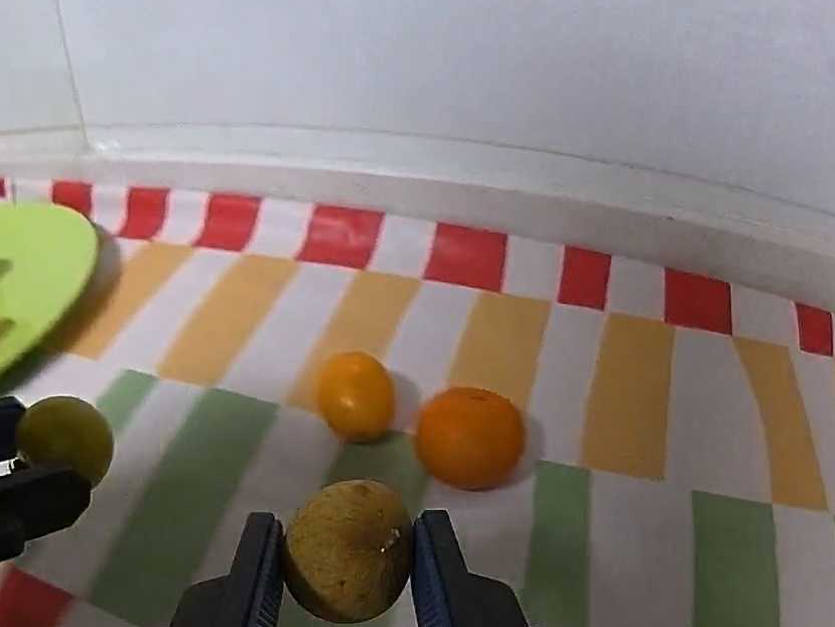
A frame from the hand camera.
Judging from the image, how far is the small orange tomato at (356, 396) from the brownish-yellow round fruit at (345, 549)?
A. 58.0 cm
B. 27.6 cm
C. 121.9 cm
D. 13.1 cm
D. 13.1 cm
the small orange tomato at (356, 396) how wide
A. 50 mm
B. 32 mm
B. 32 mm
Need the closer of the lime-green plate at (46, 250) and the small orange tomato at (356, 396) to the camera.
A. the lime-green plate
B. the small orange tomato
B. the small orange tomato
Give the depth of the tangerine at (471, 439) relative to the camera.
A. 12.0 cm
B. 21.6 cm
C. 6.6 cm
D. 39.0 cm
B. 21.6 cm
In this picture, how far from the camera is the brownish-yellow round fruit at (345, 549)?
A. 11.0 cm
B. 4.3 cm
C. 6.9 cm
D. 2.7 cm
A. 11.0 cm
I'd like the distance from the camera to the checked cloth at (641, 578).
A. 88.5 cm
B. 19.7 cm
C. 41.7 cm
B. 19.7 cm
